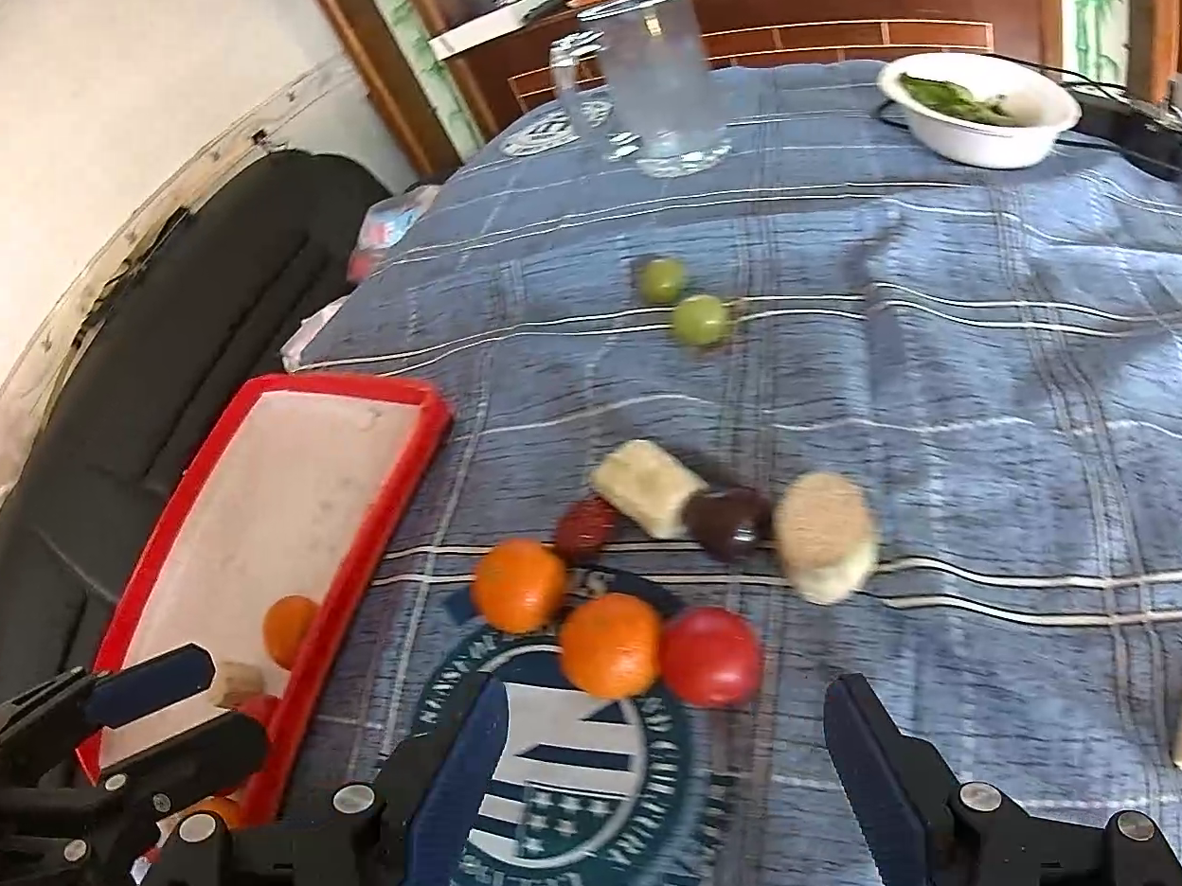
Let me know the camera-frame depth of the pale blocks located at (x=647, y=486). 8.3 in.
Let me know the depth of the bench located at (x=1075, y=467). 7.4 in.
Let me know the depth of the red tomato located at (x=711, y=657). 6.9 in.
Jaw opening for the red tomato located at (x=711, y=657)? 1.3 in.
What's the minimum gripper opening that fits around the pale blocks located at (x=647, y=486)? 1.4 in.
